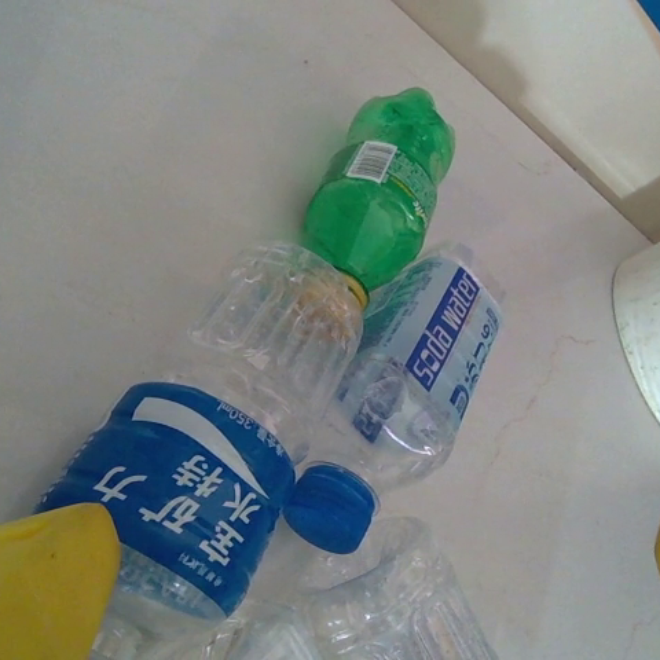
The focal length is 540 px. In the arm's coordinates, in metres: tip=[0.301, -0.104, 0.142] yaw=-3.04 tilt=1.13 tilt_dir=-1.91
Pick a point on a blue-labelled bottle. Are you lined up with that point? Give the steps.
Blue-labelled bottle: at (183, 495)
Where the gripper would land if lowered straight down: (214, 560)
Offset right in the image: about -0.011 m
Offset up in the image: about 0.014 m
Image right, in the arm's axes = (cos(yaw), sin(yaw)) = (cos(-3.04), sin(-3.04)) = (-0.995, -0.101)
Image up, in the arm's axes = (-sin(yaw), cos(yaw)) = (0.101, -0.995)
Move = offset right * image right + offset up * image up = -0.011 * (-0.995, -0.101) + 0.014 * (0.101, -0.995) = (0.012, -0.013) m
Target = tip + move = (0.301, -0.104) + (0.012, -0.013) = (0.313, -0.117) m
Length of the move = sqrt(0.012^2 + (-0.013)^2) = 0.018 m
Lined up (within 0.02 m)? 0.018 < 0.02, so yes
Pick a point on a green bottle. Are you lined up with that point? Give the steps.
Green bottle: at (382, 193)
Where the gripper would land if lowered straight down: (214, 560)
Offset right in the image: about 0.060 m
Offset up in the image: about 0.160 m
Image right, in the arm's axes = (cos(yaw), sin(yaw)) = (cos(-3.04), sin(-3.04)) = (-0.995, -0.101)
Image up, in the arm's axes = (-sin(yaw), cos(yaw)) = (0.101, -0.995)
Move = offset right * image right + offset up * image up = 0.060 * (-0.995, -0.101) + 0.160 * (0.101, -0.995) = (-0.044, -0.165) m
Target = tip + move = (0.301, -0.104) + (-0.044, -0.165) = (0.257, -0.269) m
Length of the move = sqrt((-0.044)^2 + (-0.165)^2) = 0.171 m
Lined up (within 0.02 m)? 0.171 >= 0.02, so no
